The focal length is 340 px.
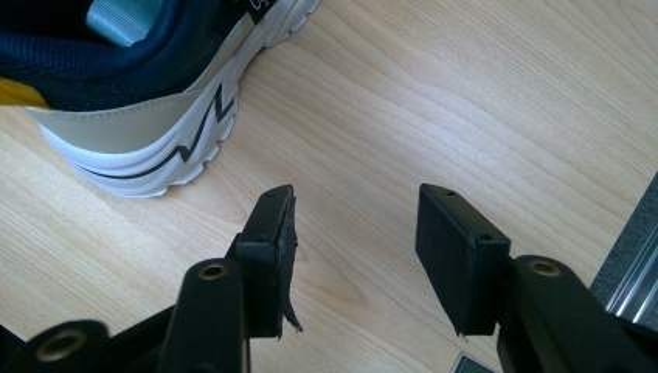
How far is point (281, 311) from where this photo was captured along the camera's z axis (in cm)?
7.9

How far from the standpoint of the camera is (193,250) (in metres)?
0.18

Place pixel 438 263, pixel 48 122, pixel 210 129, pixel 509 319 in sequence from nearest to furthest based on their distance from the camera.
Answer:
pixel 509 319
pixel 438 263
pixel 48 122
pixel 210 129

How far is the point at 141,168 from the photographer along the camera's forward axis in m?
0.16

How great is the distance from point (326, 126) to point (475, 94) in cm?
9.0

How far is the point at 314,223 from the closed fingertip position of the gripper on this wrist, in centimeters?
7.8

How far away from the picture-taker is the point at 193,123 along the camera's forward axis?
160mm

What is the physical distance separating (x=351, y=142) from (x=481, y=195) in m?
0.08

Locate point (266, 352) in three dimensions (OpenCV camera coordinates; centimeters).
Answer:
(-3.3, 8.9, 18.2)

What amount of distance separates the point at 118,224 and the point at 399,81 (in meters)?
0.18

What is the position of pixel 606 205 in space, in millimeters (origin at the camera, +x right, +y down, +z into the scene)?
(162, 11, 194)

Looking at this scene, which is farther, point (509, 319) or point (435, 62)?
point (435, 62)

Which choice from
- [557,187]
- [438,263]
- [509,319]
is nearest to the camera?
[509,319]

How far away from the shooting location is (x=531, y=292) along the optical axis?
0.06 m

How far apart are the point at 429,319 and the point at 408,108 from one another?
120mm

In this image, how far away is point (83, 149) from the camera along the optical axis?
0.14 meters

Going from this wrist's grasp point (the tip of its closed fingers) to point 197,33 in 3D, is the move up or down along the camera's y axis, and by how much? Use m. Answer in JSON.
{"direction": "up", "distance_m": 0.066}

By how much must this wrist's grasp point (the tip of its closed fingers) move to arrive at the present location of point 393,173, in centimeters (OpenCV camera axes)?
(2.8, -1.6, 7.9)

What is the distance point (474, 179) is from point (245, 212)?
0.13 meters

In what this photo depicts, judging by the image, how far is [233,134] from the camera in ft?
0.63

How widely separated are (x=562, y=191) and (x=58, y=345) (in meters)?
0.23

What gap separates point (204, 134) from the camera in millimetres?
171

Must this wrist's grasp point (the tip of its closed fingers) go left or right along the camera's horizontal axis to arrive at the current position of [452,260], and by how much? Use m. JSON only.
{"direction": "right", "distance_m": 0.021}

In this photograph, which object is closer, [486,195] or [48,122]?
[48,122]

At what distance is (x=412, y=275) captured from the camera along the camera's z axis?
0.615 feet

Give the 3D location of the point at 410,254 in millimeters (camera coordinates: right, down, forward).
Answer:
(46, 37, 188)

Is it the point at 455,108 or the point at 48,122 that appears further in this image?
the point at 455,108
